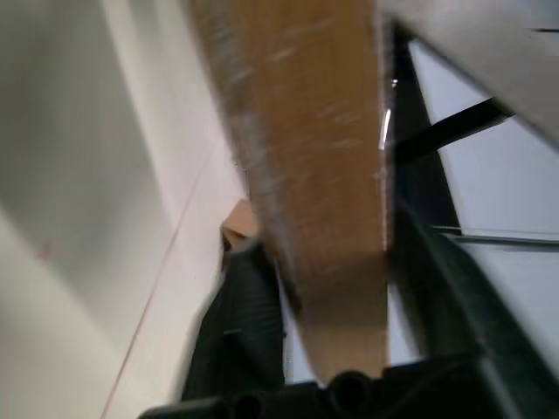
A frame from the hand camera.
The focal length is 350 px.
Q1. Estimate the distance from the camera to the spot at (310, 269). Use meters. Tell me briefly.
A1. I'd estimate 0.076 m.

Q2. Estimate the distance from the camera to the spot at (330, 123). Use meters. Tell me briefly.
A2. I'd estimate 0.062 m.

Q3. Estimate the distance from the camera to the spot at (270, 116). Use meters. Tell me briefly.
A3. I'd estimate 0.064 m.

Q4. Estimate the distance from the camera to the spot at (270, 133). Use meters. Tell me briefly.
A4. I'd estimate 0.064 m.

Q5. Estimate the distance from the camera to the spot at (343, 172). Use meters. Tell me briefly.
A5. I'd estimate 0.064 m.

